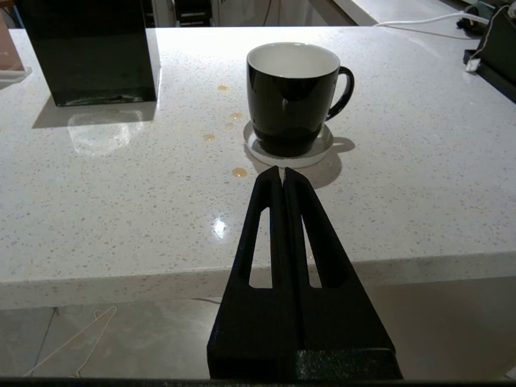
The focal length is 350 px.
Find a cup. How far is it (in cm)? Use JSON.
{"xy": [293, 97], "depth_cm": 32.5}
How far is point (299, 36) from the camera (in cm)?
69.3
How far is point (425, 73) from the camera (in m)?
0.573
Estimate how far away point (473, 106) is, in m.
0.489
